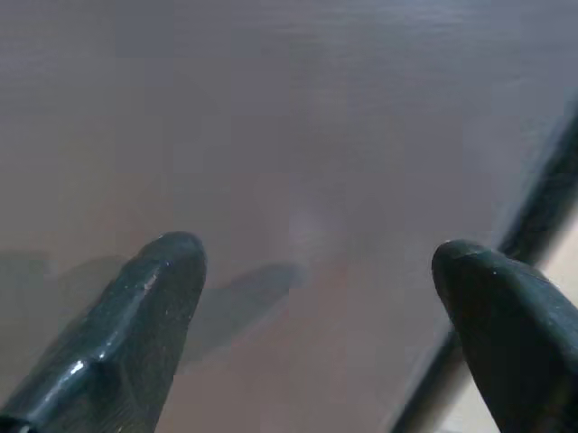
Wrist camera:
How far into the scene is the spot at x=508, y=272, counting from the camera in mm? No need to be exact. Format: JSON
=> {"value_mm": 74}
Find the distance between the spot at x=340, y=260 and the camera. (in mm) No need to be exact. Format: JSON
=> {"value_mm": 154}
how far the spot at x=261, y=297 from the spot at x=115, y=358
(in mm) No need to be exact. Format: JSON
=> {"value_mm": 103}
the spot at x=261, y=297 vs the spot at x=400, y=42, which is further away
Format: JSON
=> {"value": "spot at x=261, y=297"}
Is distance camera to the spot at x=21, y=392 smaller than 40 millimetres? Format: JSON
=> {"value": false}
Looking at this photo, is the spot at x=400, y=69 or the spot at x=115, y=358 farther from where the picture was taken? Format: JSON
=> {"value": "spot at x=400, y=69"}
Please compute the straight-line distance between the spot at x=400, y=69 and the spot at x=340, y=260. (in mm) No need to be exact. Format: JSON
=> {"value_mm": 76}
